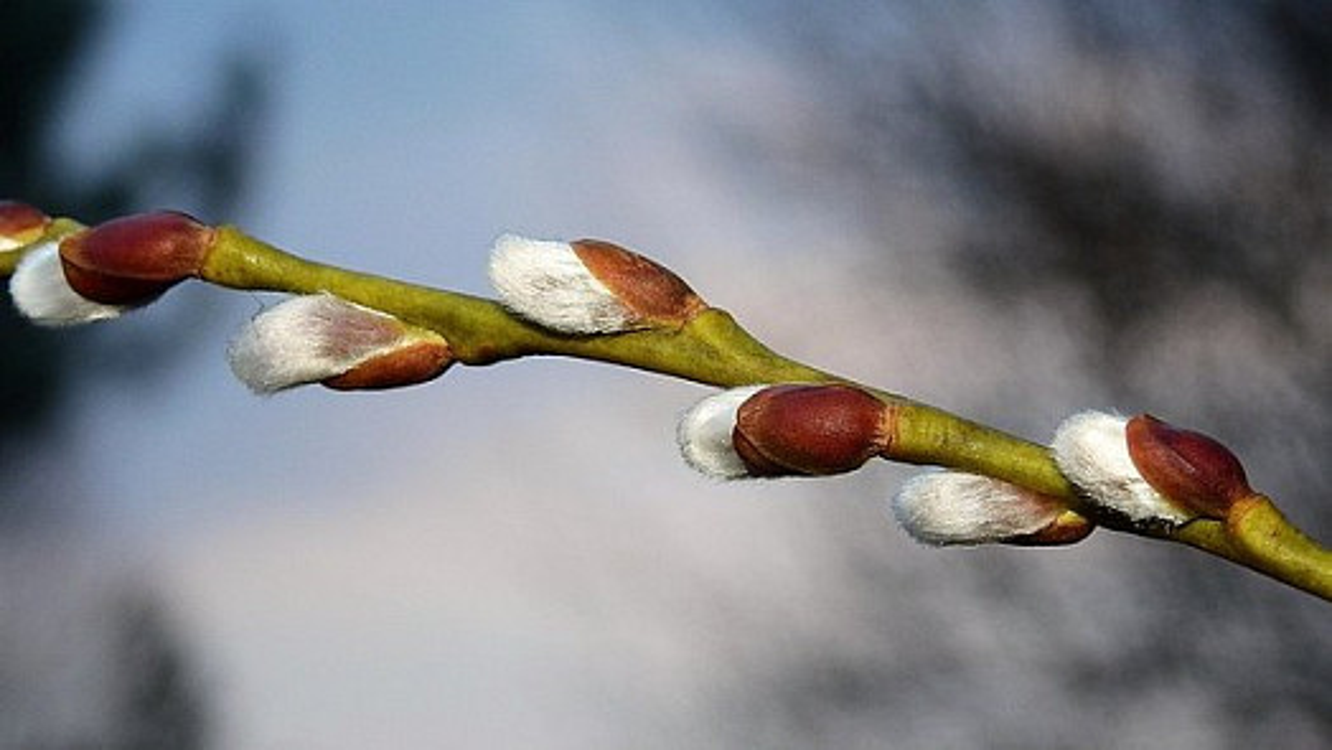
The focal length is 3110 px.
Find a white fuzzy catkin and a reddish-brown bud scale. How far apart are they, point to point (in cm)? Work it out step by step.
White fuzzy catkin: at (969, 509), depth ≈ 19.3 cm
Reddish-brown bud scale: at (809, 430), depth ≈ 19.1 cm
Offset in the image plane ≈ 1.1 cm
Depth offset = 19.3 − 19.1 = 0.2 cm
Straight-line distance = √(offset in the image plane² + depth offset²) = √(1.1² + 0.2²) = 1.1 cm
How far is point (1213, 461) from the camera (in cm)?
19.2
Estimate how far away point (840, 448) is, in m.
0.191
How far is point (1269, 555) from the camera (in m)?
0.190
